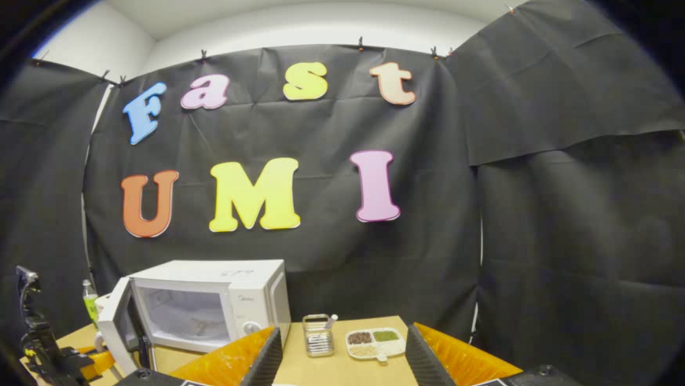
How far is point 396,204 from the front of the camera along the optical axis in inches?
38.23

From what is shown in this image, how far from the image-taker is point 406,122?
1.031 metres

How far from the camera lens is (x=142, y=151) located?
2.891 ft

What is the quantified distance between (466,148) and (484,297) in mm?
729

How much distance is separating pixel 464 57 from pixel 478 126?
1.466 ft

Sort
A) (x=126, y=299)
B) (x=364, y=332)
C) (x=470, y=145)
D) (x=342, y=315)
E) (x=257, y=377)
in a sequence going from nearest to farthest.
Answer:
(x=257, y=377), (x=126, y=299), (x=364, y=332), (x=342, y=315), (x=470, y=145)

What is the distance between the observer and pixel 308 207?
951 mm

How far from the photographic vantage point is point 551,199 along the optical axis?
0.599 metres

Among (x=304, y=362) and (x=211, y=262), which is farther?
(x=211, y=262)

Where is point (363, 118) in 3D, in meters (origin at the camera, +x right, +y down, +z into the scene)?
(0.088, -0.361, 1.032)

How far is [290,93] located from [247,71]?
29.4 cm

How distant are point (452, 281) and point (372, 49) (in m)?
1.323

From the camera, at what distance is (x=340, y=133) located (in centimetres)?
101.5

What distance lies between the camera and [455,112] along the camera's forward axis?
1062 mm

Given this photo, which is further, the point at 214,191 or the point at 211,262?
the point at 214,191

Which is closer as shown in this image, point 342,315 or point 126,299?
point 126,299

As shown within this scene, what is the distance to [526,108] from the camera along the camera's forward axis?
0.678 m

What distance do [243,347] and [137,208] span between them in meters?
1.112

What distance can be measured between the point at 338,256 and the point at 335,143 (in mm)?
504

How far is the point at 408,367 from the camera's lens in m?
0.445

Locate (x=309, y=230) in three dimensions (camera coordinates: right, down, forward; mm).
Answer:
(-125, 159, 934)

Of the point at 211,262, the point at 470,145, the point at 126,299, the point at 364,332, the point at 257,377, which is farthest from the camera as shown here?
the point at 470,145

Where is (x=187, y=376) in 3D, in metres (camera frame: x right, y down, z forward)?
(-0.066, 0.083, 0.063)
